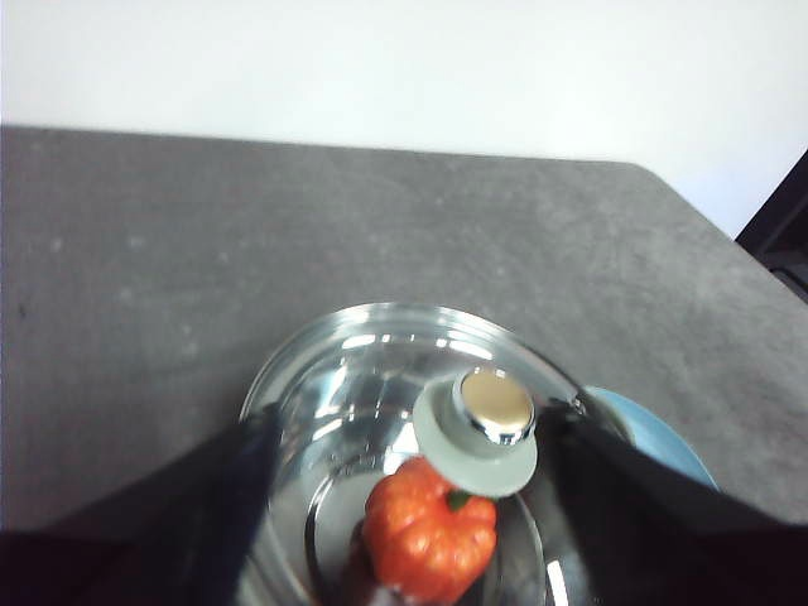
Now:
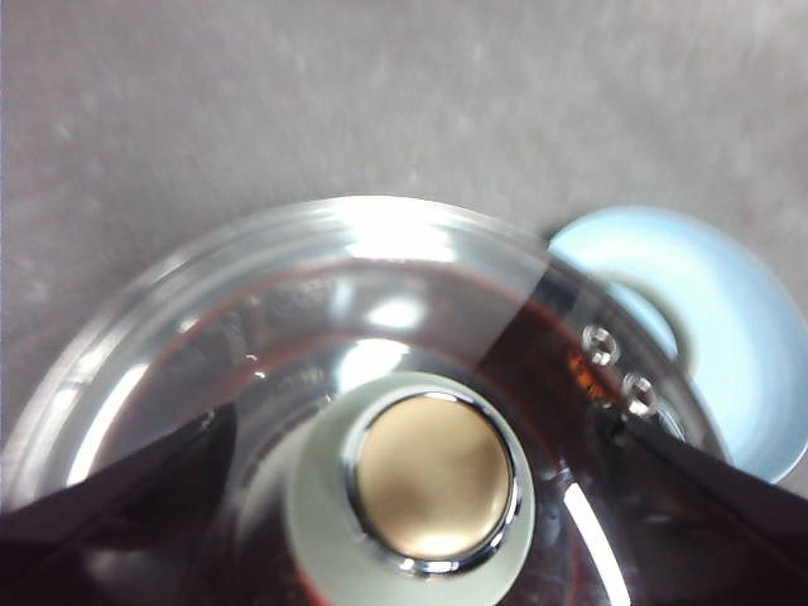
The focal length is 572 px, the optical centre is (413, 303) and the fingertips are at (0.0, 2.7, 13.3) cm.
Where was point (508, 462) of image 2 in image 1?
[529, 404]
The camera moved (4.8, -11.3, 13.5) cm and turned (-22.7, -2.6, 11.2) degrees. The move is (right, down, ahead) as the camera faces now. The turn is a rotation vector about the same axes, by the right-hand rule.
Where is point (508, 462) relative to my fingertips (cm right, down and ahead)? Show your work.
Match in image 1: (529, 404)
Lens distortion: small
With the camera's turn undone = (529, 404) rotated by (22.7, 2.6, -11.2) degrees = (554, 147)
Disparity in y = 147 − 462 = -315 px
Pixels from centre = 147 − 303 = -156 px
Depth = (focal length × move down − pixels from centre × move ahead) ÷ disparity = (572 × (-11.3) − (-156) × 13.5) ÷ (-315) = (-6463.6 − (-2106)) ÷ (-315) = -4357.6 ÷ (-315) = 13.8 cm
Right of the camera = (x − centre x) × depth ÷ focal length = (508 − 413) × 13.8 ÷ 572 = 2.3 cm
Down from the camera = (y − centre y) × depth ÷ focal length = (462 − 303) × 13.8 ÷ 572 = 3.8 cm
From the fingertips = (right, down, depth) − fingertips = (2.3, 3.8, 13.8) − (0.0, 2.7, 13.3) = (2.3, 1.1, 0.5) cm
Would closing now pinch that exact spot? maybe
